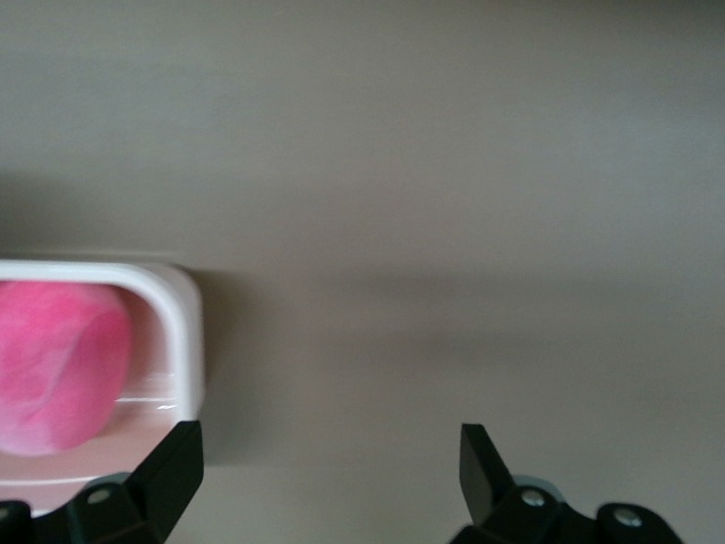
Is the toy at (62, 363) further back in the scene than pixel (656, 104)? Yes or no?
no
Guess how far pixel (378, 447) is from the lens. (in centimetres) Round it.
Roughly 57 cm from the viewpoint.
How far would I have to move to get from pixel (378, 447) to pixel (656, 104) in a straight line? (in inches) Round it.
Estimated: 21 in.
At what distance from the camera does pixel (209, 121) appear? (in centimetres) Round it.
It's roughly 47 cm from the lens.
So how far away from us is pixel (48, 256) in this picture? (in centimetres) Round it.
48 cm.
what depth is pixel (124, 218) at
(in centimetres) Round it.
Pixel (124, 218) sits about 48 cm away.
